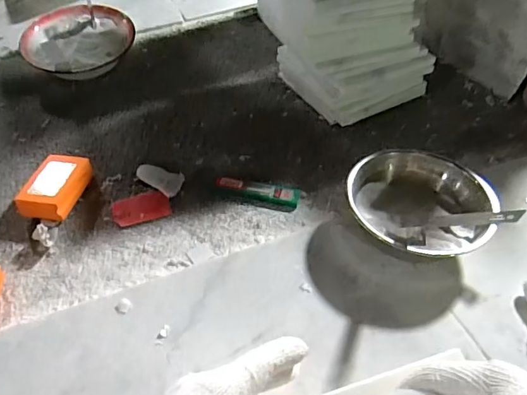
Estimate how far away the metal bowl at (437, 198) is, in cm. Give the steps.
Opposite edges: (345, 187), (497, 225)
Physical span ≈ 17.2 cm
Apparent span = sqrt((497 - 345)^2 + (225 - 187)^2) = 157 px
Focal length ≈ 460 px
Distance from the camera = focal length * physical span / apparent span = 460 * 17.2 / 157 = 50.4 cm
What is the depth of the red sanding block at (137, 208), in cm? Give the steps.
Opposite edges: (112, 216), (169, 200)
Physical span ≈ 7.5 cm
Apparent span = sqrt((169 - 112)^2 + (216 - 200)^2) = 59 px
Distance from the camera = focal length * physical span / apparent span = 460 * 7.5 / 59 = 58.5 cm
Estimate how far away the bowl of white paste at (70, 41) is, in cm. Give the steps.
Opposite edges: (18, 50), (135, 35)
Physical span ≈ 21.0 cm
Apparent span = sqrt((135 - 18)^2 + (50 - 35)^2) = 118 px
Distance from the camera = focal length * physical span / apparent span = 460 * 21.0 / 118 = 81.9 cm
